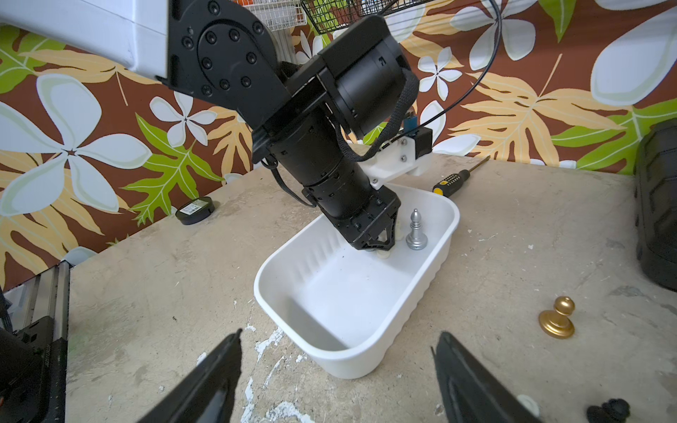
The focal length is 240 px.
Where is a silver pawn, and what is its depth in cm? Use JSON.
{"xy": [417, 240], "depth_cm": 33.1}
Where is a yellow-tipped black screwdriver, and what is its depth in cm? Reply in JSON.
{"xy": [450, 184], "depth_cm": 40.8}
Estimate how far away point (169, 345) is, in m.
0.302
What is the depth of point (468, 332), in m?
0.240
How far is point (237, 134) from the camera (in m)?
0.732
